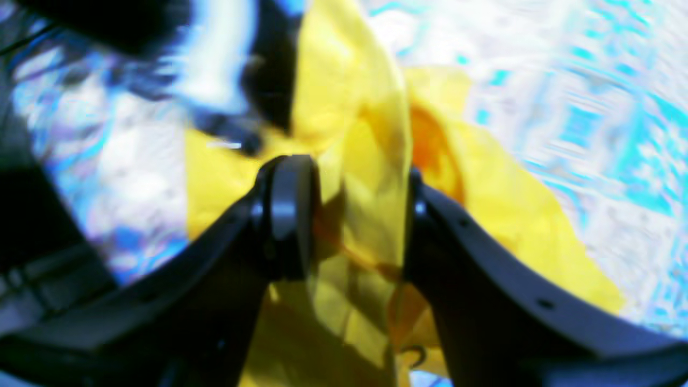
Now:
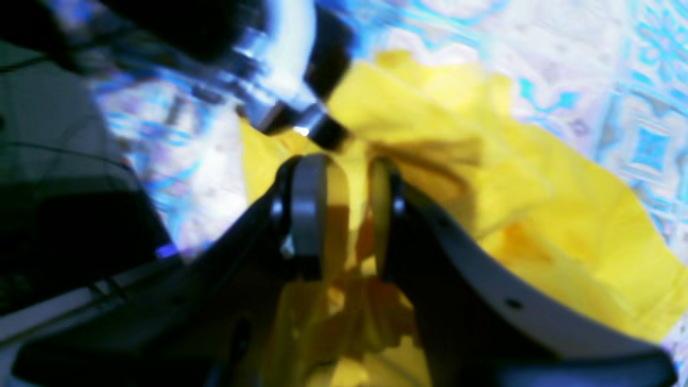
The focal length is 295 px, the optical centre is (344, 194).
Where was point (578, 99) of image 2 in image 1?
[511, 77]
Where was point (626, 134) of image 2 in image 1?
[555, 113]
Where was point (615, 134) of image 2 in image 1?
[543, 113]
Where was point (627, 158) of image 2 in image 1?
[552, 136]
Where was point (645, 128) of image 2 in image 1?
[577, 107]
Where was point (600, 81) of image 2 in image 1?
[535, 59]
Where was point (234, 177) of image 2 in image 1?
[147, 156]
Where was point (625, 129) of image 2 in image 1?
[555, 109]
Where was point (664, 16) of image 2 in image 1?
out of view
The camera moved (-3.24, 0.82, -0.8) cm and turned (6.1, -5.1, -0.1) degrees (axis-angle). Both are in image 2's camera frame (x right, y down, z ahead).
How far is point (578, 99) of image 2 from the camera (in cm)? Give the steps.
Same point in image 1: (511, 77)
Lens distortion: small
Without the rotation = (511, 77) rotated by (-6.1, 5.1, 0.1) degrees = (541, 107)
Shift in x = 541 - 578 = -37 px
Pixels from centre = 541 - 344 = 197 px
Depth = (focal length * move right - pixels from centre * move ahead) / shift = (295 * (-3.24) - 197 * (-0.8)) / (-37) = (-955.8 - (-157.6)) / (-37) = -798.2 / (-37) = 21.6 cm
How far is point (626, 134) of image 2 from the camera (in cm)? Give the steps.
Same point in image 1: (555, 113)
Lens distortion: small
Without the rotation = (555, 113) rotated by (-6.1, 5.1, 0.1) degrees = (592, 142)
Shift in x = 592 - 626 = -34 px
Pixels from centre = 592 - 344 = 248 px
Depth = (focal length * move right - pixels from centre * move ahead) / shift = (295 * (-3.24) - 248 * (-0.8)) / (-34) = (-955.8 - (-198.4)) / (-34) = -757.4 / (-34) = 22.3 cm
